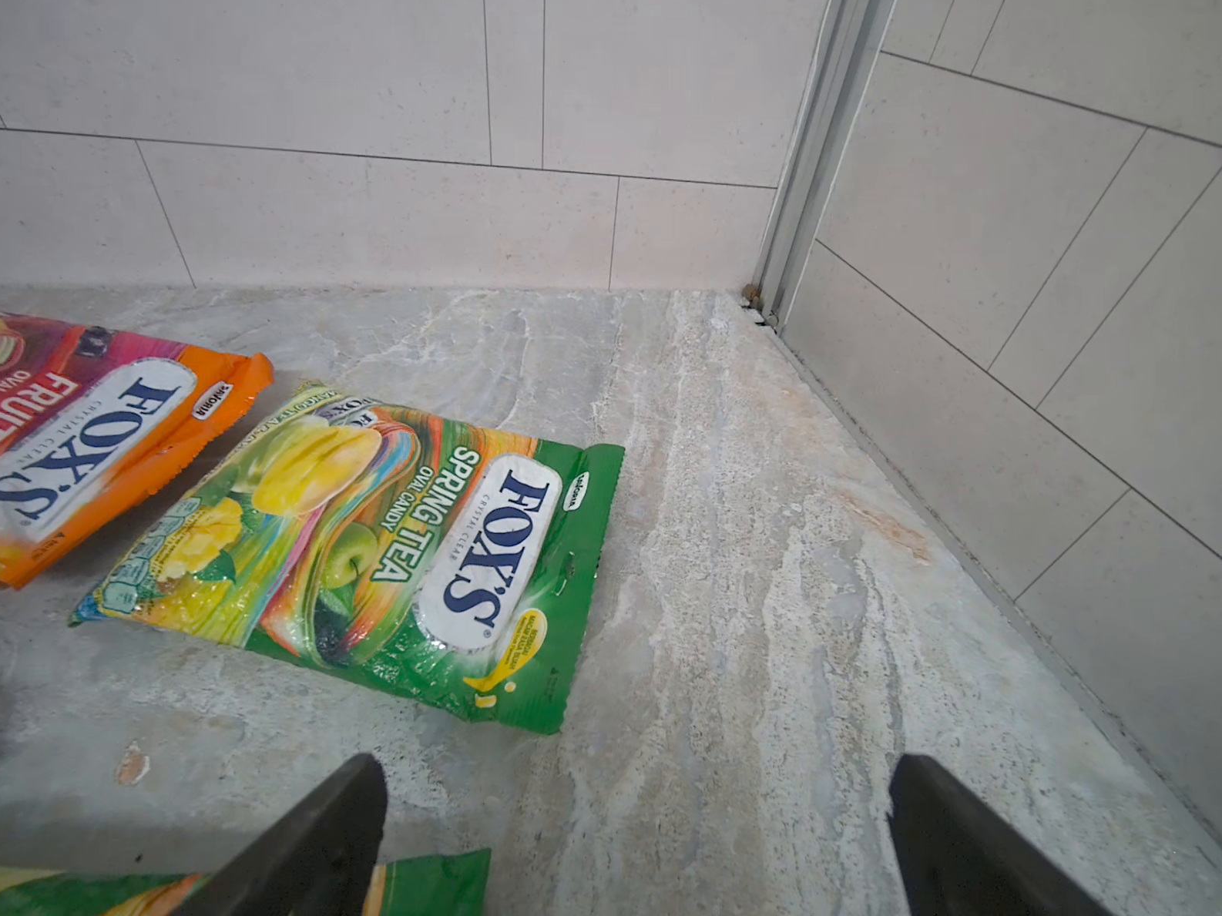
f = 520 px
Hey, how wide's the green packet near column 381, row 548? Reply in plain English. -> It's about 0.155 meters across.
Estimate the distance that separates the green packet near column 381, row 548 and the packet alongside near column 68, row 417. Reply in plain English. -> Around 0.158 meters.
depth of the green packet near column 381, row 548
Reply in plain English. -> Depth: 0.190 meters.
